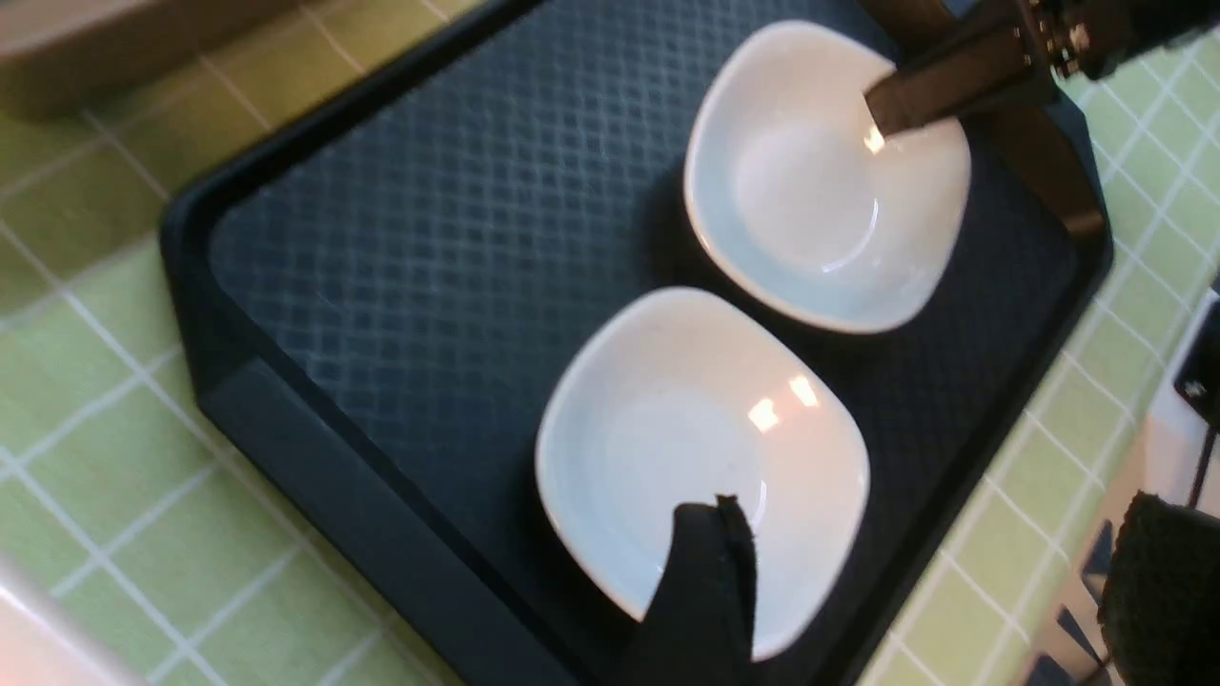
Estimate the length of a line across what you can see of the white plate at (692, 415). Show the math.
Physical size ≈ 12.8 cm
Opposite edges: (565, 373), (836, 577)
Apparent size = √((836 - 565)² + (577 - 373)²) = 339 px
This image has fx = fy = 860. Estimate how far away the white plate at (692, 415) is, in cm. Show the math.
Depth = focal length · physical size / apparent size = 860 · 12.8 / 339 = 32.5 cm
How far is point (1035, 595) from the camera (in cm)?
39.7
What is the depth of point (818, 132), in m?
0.427
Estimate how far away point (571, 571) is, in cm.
32.4
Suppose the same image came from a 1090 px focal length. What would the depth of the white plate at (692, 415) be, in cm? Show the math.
Depth = focal length · physical size / apparent size = 1090 · 12.8 / 339 = 41.2 cm
